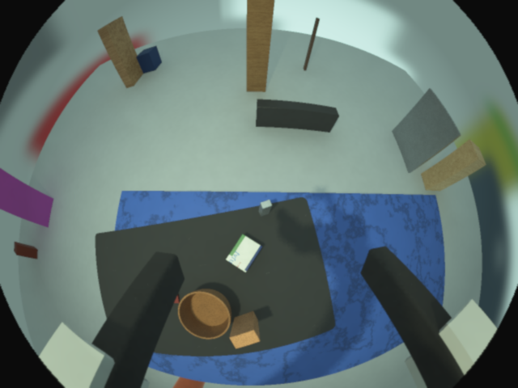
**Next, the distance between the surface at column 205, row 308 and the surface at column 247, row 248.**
Approximately 184 mm

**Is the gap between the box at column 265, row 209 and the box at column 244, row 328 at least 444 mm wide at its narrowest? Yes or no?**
No

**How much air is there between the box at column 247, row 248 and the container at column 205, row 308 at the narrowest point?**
Approximately 75 mm

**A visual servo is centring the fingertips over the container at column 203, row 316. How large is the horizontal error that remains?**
Approximately 176 mm

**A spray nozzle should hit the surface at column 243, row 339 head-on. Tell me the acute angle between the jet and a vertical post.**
Approximately 0°

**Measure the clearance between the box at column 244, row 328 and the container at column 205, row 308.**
Approximately 6 mm

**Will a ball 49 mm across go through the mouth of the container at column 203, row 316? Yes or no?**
Yes

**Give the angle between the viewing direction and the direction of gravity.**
Approximately 20°

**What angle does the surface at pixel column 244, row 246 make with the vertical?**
Approximately 90°

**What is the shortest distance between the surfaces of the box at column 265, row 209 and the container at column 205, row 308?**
Approximately 206 mm

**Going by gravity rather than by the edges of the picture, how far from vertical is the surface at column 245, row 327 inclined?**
Approximately 0°

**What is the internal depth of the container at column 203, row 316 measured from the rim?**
Approximately 57 mm

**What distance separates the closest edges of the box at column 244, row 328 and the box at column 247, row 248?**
Approximately 103 mm

